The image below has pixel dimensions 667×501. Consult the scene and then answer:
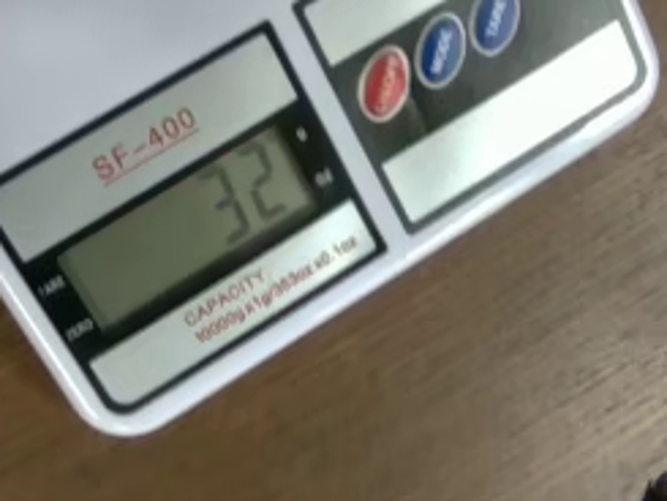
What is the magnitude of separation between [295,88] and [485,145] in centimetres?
4.6

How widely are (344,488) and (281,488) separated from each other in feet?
0.050

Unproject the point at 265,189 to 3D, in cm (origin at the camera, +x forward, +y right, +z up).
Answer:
(18.3, -1.5, 1.3)

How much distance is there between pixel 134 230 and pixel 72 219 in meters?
0.013

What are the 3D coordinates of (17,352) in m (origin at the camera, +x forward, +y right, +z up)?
(0.189, -0.069, -0.022)

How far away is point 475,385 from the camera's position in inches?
8.71

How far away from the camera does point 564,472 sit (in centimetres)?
23.0

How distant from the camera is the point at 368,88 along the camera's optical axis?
0.187 metres

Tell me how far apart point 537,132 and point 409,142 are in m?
0.031

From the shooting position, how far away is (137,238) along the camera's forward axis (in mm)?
175

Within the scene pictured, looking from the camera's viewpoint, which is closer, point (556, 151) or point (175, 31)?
point (175, 31)

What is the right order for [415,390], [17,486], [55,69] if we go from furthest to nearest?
[415,390]
[17,486]
[55,69]

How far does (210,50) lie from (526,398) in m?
0.116

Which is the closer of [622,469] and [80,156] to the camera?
[80,156]

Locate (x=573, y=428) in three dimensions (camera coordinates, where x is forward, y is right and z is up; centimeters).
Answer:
(23.0, 5.9, -4.4)

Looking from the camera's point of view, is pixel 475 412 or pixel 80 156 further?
pixel 475 412

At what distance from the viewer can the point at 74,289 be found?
0.173 metres

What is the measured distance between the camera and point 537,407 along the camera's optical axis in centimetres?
22.7

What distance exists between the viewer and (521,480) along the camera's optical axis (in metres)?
0.227

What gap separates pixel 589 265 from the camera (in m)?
0.228

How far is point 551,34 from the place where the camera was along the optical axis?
0.199 m

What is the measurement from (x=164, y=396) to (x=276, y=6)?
83 mm

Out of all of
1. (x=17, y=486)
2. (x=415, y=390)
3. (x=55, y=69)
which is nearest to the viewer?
(x=55, y=69)
